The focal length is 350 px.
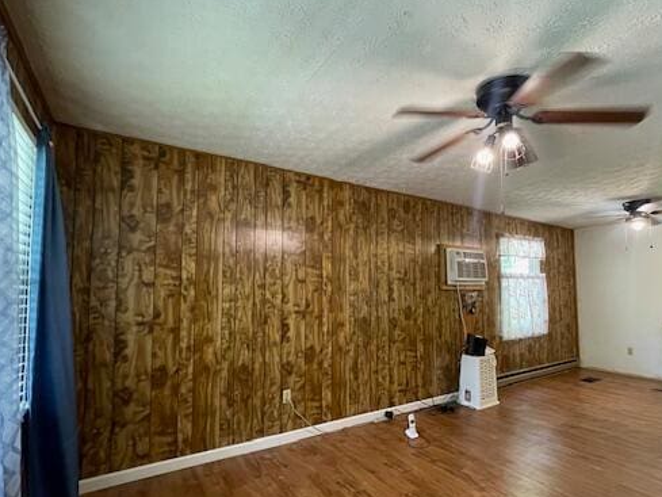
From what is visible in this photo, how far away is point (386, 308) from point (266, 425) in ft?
5.20

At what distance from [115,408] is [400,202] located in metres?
3.07

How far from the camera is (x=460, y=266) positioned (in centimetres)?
406

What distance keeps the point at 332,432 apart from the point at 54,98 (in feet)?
9.97

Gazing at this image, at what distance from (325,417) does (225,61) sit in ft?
9.08

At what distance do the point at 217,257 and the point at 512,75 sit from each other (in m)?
2.24

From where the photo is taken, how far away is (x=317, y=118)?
2.23 metres

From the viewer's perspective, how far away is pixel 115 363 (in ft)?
7.74

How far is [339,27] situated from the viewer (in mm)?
1475

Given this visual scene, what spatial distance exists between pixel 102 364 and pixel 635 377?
6.38 meters

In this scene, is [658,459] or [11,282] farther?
[658,459]

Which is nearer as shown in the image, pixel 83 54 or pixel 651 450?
pixel 83 54

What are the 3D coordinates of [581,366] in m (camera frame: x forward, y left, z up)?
(5.33, -4.13, -1.95)

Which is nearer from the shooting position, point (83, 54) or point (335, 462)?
point (83, 54)

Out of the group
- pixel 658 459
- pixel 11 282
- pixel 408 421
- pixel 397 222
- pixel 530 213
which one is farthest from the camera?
pixel 530 213

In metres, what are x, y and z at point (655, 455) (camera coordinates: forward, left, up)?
(2.33, -2.43, -1.55)

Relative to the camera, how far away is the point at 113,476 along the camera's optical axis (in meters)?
2.27

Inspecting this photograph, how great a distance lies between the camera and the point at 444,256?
4.06 m

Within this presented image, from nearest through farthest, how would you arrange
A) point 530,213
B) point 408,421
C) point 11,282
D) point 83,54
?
point 11,282
point 83,54
point 408,421
point 530,213

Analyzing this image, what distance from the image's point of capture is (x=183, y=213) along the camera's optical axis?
8.84 feet

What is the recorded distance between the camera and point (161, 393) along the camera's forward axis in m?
2.46

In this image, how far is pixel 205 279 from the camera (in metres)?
2.71

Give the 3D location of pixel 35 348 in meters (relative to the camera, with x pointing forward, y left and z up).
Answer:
(1.81, 1.46, -0.51)
